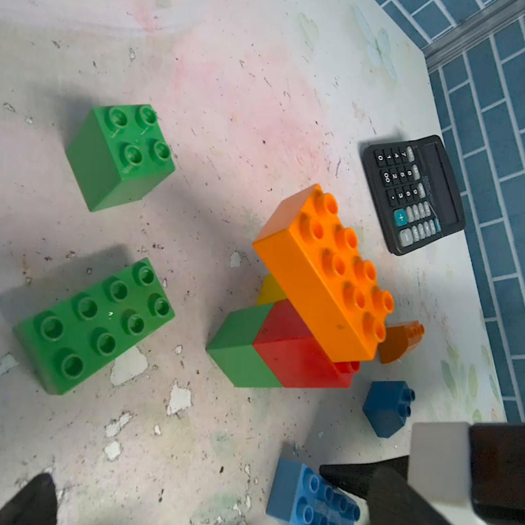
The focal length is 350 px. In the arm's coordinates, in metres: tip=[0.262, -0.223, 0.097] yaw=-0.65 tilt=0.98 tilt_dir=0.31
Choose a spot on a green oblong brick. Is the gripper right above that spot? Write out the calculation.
Green oblong brick: pixel (97, 324)
Going straight down, the gripper lands at: (88, 441)
Gap right in the picture ≈ -0.008 m, after correcting for the viewing angle (in raw pixels, the point is right of the landing spot)
Gap up in the picture ≈ 0.045 m
Picture right, in the arm's axes = (cos(yaw), sin(yaw)) = (cos(-0.65), sin(-0.65)) = (0.796, -0.605)
Picture up, in the arm's axes = (-sin(yaw), cos(yaw)) = (0.605, 0.796)
Move = gap right × picture right + gap up × picture up = -0.008 × (0.796, -0.605) + 0.045 × (0.605, 0.796) = (0.021, 0.041) m
Target = tip + move = (0.262, -0.223) + (0.021, 0.041) = (0.283, -0.182) m
Length of the move = √(0.021² + 0.041²) = 0.046 m
Lined up (within 0.02 m)? 0.046 ≥ 0.02, so no
